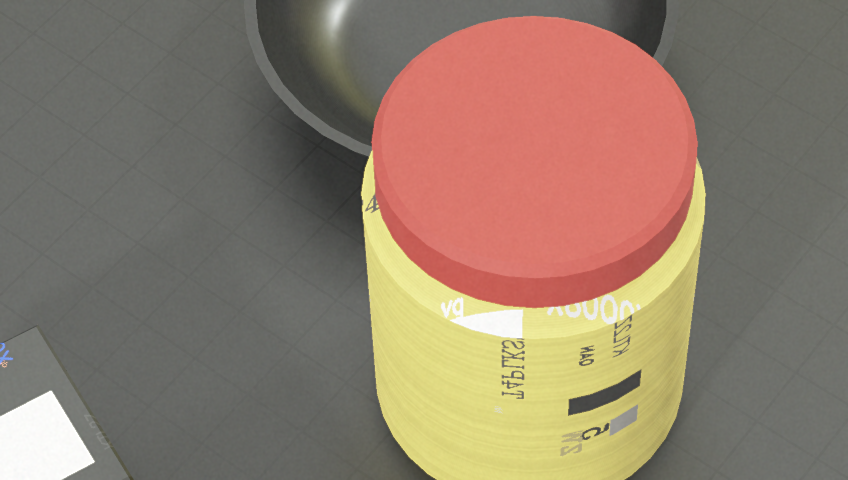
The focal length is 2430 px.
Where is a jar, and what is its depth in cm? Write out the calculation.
Location: (532, 252)
Endpoints: (366, 248), (699, 248)
Size in the image = 699 − 366 = 333 px
Actual size ≈ 6.9 cm
Depth = focal length × actual size ÷ size in the image = 2430 × 6.9 ÷ 333 = 50.4 cm
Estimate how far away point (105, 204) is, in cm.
60.8
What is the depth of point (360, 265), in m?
0.596
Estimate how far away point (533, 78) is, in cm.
50.3
